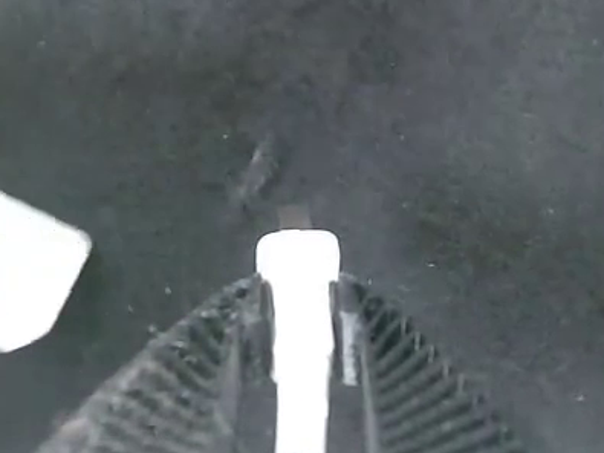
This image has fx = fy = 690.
pixel (8, 74) vs the slim white plug at (298, 268), which is further away
Pixel (8, 74) lies farther out.
Compute the depth of pixel (563, 234) in camera coordinates.
It's about 7.0 inches away.
Less than 20 inches from the camera: is that where pixel (454, 83) is?
Yes.
what depth is pixel (5, 106) at
7.0 inches or so.
Given 4 inches, is pixel (92, 141) nearer the camera than that?
No.
Now find how far the slim white plug at (298, 268) is from pixel (340, 149).
approx 2.1 inches
